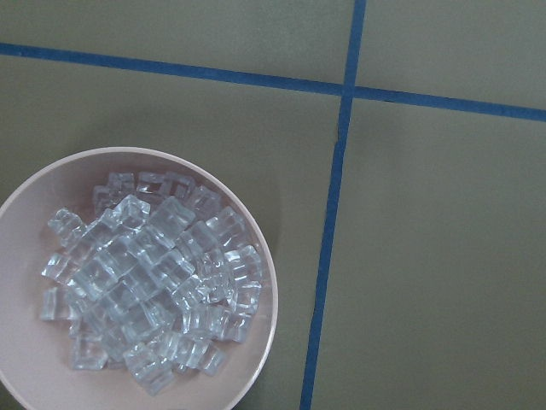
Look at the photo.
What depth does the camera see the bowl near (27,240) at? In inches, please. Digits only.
11.5

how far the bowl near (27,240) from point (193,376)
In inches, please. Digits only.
6.5

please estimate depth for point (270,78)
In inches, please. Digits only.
13.7

